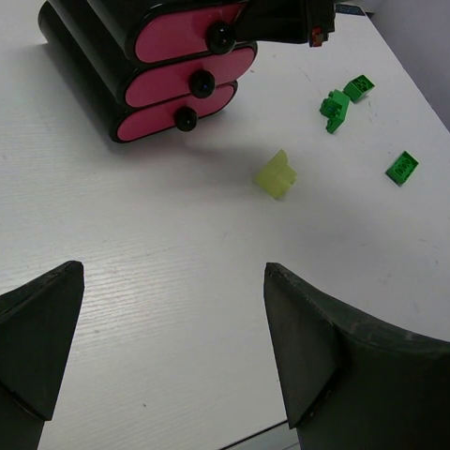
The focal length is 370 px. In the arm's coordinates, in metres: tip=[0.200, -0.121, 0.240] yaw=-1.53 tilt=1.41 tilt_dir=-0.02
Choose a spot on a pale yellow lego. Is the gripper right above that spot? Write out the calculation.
Pale yellow lego: at (277, 177)
Going straight down, the gripper lands at: (100, 362)
Gap right in the image: about 0.190 m
Gap up in the image: about 0.228 m
Image right, in the arm's axes = (cos(yaw), sin(yaw)) = (cos(-1.53), sin(-1.53)) = (0.041, -0.999)
Image up, in the arm's axes = (-sin(yaw), cos(yaw)) = (0.999, 0.041)
Move = gap right * image right + gap up * image up = 0.190 * (0.041, -0.999) + 0.228 * (0.999, 0.041) = (0.236, -0.180) m
Goal = tip + move = (0.200, -0.121) + (0.236, -0.180) = (0.436, -0.301) m
Length of the move = sqrt(0.236^2 + (-0.180)^2) = 0.297 m
Lined up (within 0.02 m)? 0.297 >= 0.02, so no
